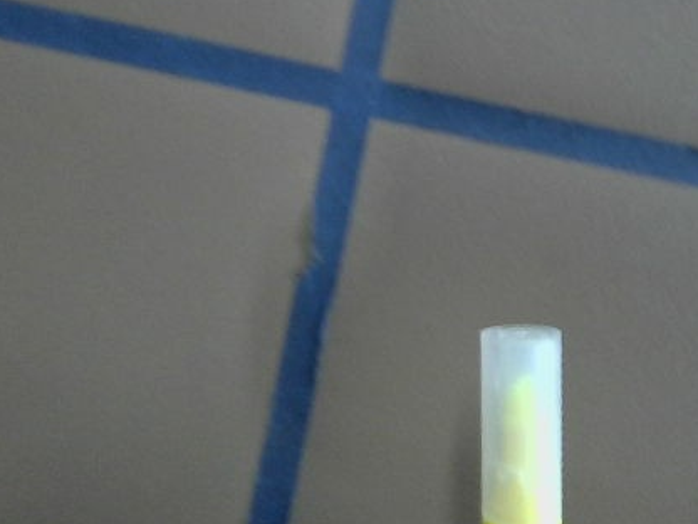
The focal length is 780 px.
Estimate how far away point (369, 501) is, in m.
0.190
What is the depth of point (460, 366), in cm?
19.3
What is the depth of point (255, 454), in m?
0.189
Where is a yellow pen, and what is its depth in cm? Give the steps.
Pixel: (519, 353)
Endpoints: (482, 461), (561, 461)
Size in the image = 561 − 482 = 79 px
True size ≈ 1.4 cm
Depth = focal length × true size ÷ size in the image = 780 × 1.4 ÷ 79 = 13.8 cm
